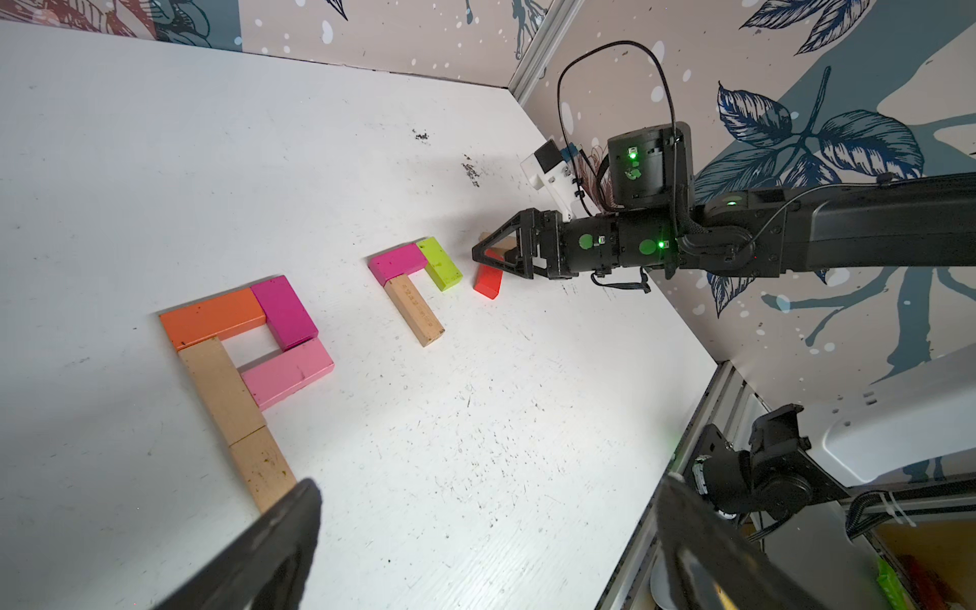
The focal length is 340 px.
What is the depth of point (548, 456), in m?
0.368
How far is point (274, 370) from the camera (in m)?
0.266
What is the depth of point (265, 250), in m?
0.324
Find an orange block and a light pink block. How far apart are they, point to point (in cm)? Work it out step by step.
Orange block: pixel (229, 314), depth ~ 27.0 cm
Light pink block: pixel (296, 367), depth ~ 27.5 cm
Difference across the image ~ 6.4 cm
Depth difference = 27.5 - 27.0 = 0.5 cm
Distance = sqrt(difference across the image**2 + depth difference**2) = sqrt(6.4**2 + 0.5**2) = 6.4 cm
